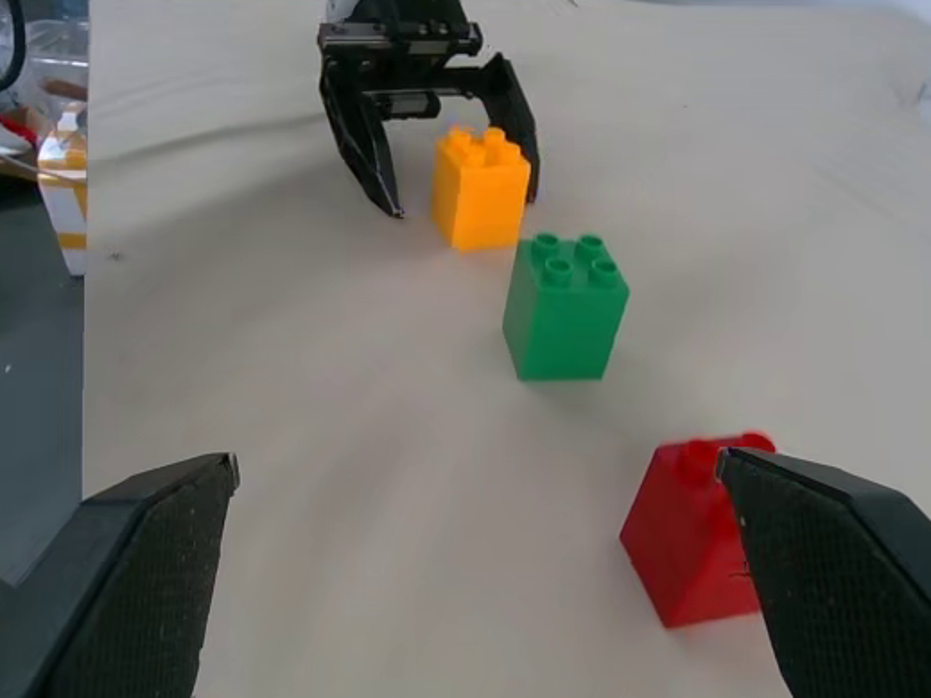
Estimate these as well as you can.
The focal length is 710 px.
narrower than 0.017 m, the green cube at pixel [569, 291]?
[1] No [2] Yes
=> 1
